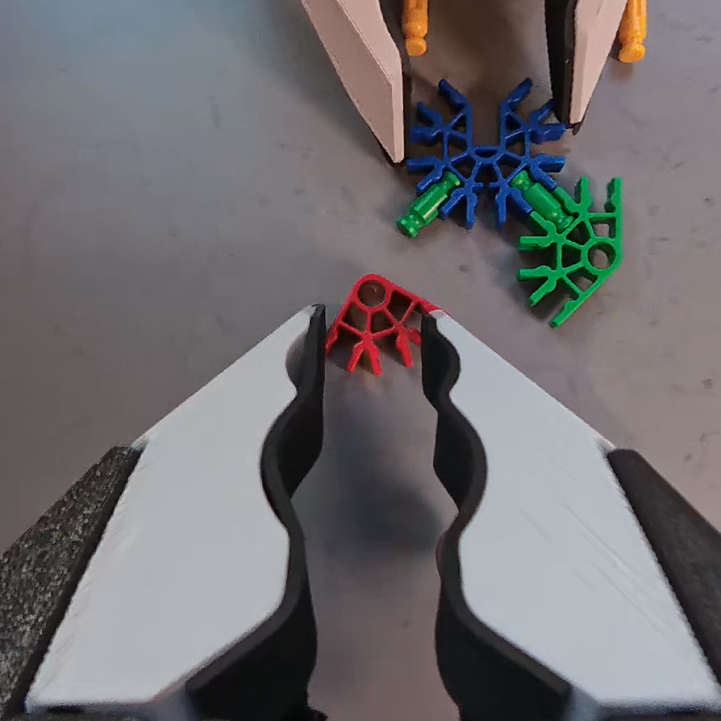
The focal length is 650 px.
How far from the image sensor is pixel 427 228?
162mm

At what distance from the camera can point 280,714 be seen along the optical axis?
7.3 cm

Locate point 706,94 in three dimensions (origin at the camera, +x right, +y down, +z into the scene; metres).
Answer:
(0.087, -0.066, 0.163)

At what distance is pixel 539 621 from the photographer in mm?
69

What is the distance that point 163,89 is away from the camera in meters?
0.17

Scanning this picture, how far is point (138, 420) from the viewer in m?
0.16

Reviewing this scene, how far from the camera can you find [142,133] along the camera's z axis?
166mm

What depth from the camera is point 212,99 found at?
6.55 inches

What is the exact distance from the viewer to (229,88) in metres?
0.17

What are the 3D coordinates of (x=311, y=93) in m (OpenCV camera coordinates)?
(-0.012, -0.066, 0.166)

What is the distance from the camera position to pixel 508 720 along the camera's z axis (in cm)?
6.9

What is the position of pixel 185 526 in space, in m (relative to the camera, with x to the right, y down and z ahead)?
(-0.022, 0.021, 0.082)
